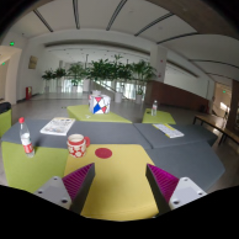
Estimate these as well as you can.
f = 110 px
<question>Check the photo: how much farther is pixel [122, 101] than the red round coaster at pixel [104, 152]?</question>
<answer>Something like 174.1 inches.</answer>
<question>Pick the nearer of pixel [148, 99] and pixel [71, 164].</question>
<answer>Closer: pixel [71, 164]</answer>
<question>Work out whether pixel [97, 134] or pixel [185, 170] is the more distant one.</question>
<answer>That's pixel [97, 134].</answer>
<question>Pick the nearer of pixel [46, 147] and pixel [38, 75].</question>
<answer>Pixel [46, 147], by the look of it.</answer>
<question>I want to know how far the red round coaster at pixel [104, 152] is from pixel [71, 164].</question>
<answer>That's roughly 7.2 inches.</answer>
